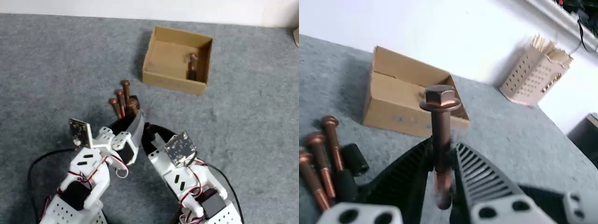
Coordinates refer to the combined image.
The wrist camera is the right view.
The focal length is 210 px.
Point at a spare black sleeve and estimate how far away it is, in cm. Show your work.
Pixel: (356, 159)
Endpoints: (346, 144), (360, 174)
Apparent size = sqrt((360 - 346)^2 + (174 - 144)^2) = 33 px
Real size: about 3.6 cm
Depth = focal length * real size / apparent size = 210 * 3.6 / 33 = 22.9 cm
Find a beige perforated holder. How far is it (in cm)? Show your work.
Pixel: (531, 75)
Endpoints: (517, 102), (548, 57)
Apparent size = sqrt((548 - 517)^2 + (102 - 57)^2) = 55 px
Real size: about 14.0 cm
Depth = focal length * real size / apparent size = 210 * 14.0 / 55 = 53.5 cm
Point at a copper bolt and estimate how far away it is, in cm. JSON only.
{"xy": [440, 99], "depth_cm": 10.0}
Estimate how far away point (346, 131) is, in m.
0.259
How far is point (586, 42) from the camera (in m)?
0.569
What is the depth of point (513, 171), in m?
0.369
